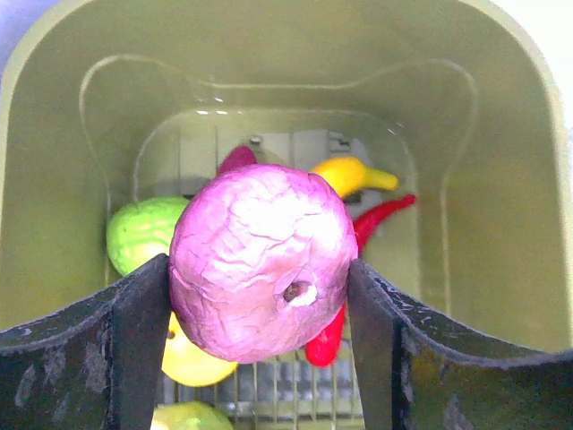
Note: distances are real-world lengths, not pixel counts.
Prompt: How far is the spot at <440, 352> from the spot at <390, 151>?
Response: Approximately 294 mm.

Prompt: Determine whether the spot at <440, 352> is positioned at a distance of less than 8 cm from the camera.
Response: yep

